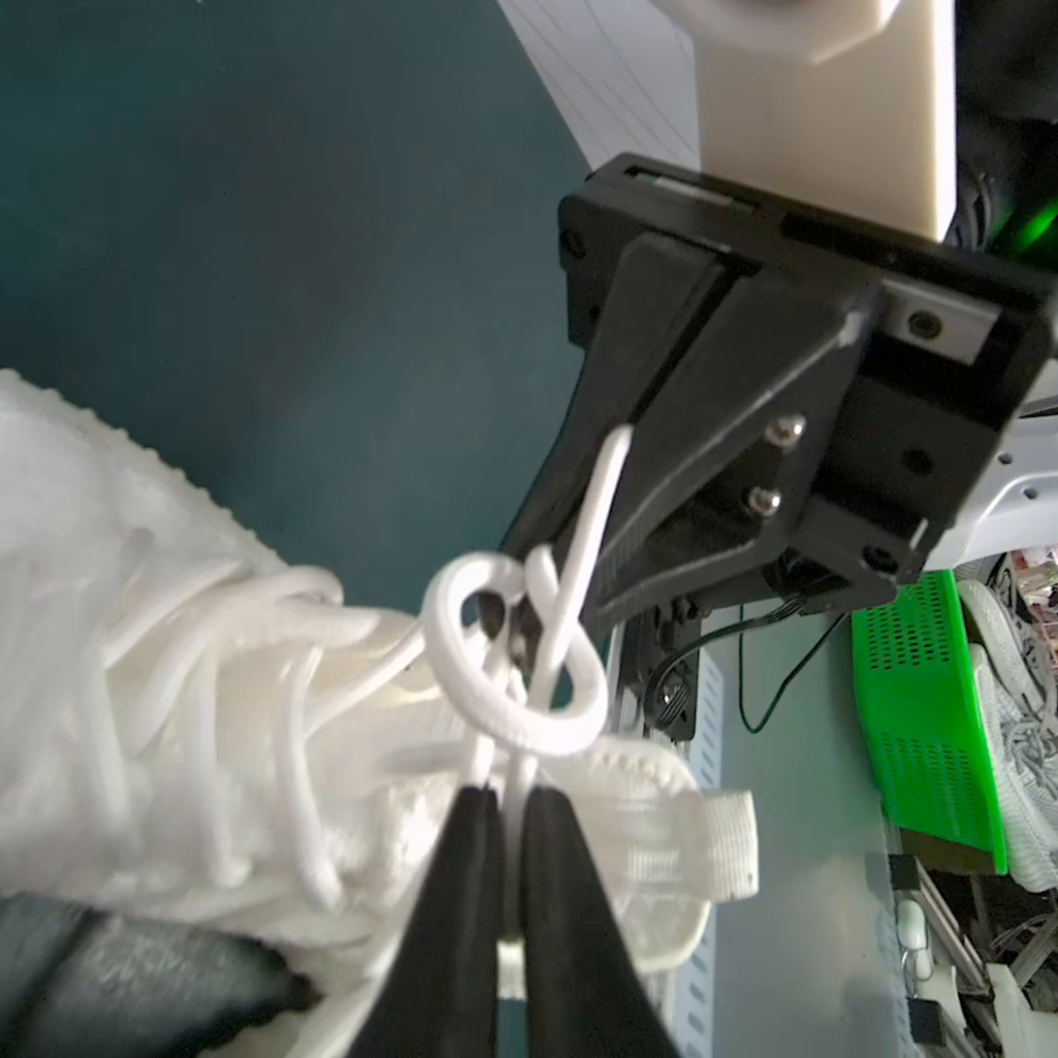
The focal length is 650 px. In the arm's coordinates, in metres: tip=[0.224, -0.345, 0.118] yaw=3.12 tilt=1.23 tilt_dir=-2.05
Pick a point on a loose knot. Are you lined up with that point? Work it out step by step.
Loose knot: at (499, 700)
Where the gripper would land, going straight down: (333, 835)
Error right in the picture ≈ -0.012 m (measured parallel to the ground, though from here the point appears right of the landing spot)
Error up in the picture ≈ 0.014 m
Picture right, in the arm's axes = (cos(yaw), sin(yaw)) = (cos(3.12), sin(3.12)) = (-1.000, 0.022)
Picture up, in the arm's axes = (-sin(yaw), cos(yaw)) = (-0.022, -1.000)
Move = error right · picture right + error up · picture up = -0.012 · (-1.000, 0.022) + 0.014 · (-0.022, -1.000) = (0.012, -0.014) m
New position = tip + move = (0.224, -0.345) + (0.012, -0.014) = (0.236, -0.359) m
Distance to move = √(0.012² + (-0.014)²) = 0.018 m
Lined up (within 0.02 m)? 0.018 < 0.02, so yes
